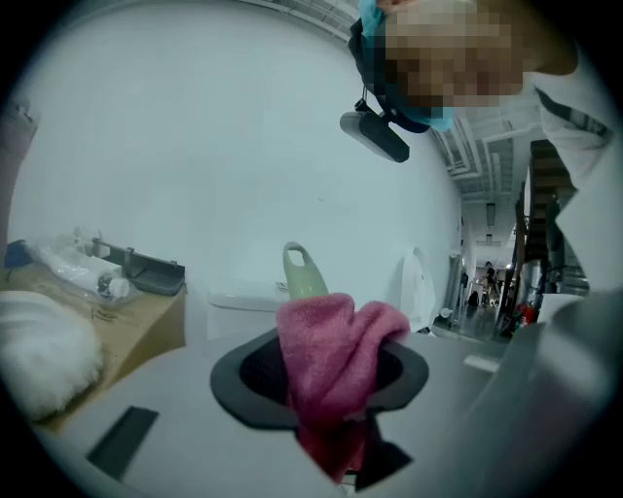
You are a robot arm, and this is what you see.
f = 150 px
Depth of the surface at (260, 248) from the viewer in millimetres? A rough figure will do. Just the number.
475

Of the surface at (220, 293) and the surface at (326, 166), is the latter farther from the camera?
Yes

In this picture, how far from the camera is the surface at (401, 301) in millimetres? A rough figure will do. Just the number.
704

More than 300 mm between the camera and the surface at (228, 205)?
Yes

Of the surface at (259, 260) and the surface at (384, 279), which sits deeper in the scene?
surface at (384, 279)

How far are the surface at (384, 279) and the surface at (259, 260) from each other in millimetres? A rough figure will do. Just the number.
687

